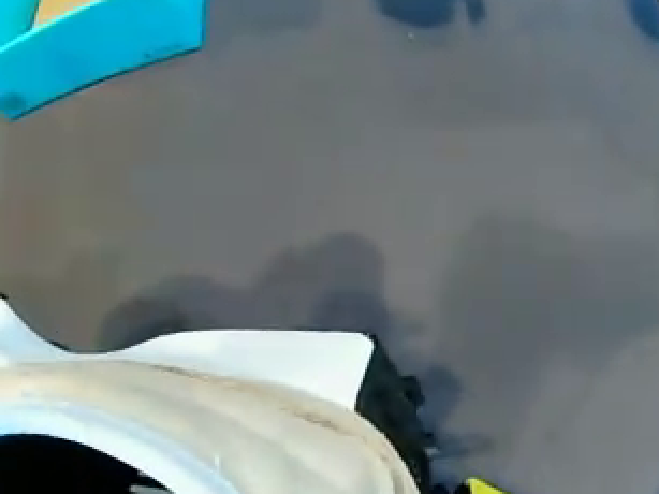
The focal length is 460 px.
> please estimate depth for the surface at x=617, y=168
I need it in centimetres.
45.1
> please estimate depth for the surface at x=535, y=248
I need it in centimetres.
44.3
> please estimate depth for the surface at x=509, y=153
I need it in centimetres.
46.0
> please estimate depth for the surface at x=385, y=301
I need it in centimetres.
44.4
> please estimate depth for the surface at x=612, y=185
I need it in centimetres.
44.8
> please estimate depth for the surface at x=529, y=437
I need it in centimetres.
41.4
